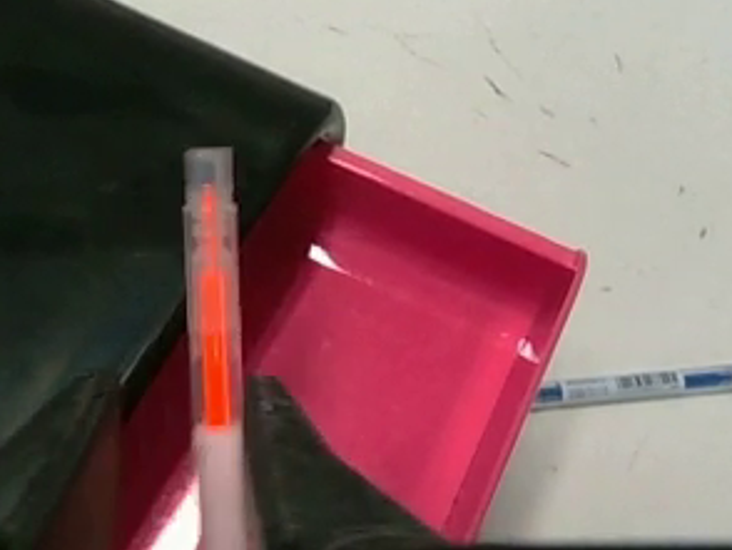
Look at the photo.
Find the depth of point 140,115. [cm] Number only.
Answer:
22.5
Find the depth of point 168,533. [cm] Number only.
Answer:
23.1
Find the depth of point 275,498. [cm] Number only.
Answer:
9.3
Find the depth of point 673,279. [cm] Number only.
Answer:
43.1
